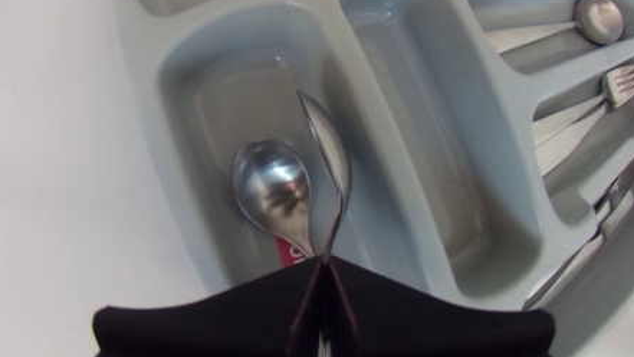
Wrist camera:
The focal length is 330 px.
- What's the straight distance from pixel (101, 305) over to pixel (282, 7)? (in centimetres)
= 14.4
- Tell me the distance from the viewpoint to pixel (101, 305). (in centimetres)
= 11.7
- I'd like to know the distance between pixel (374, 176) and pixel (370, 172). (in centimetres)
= 0.2
